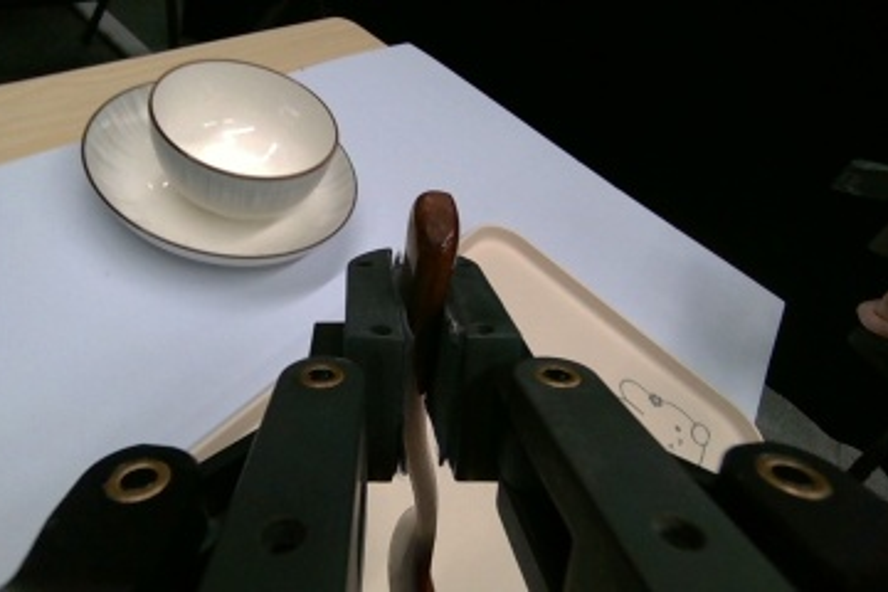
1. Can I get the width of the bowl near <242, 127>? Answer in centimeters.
11.0cm
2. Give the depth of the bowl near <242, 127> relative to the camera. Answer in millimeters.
373mm
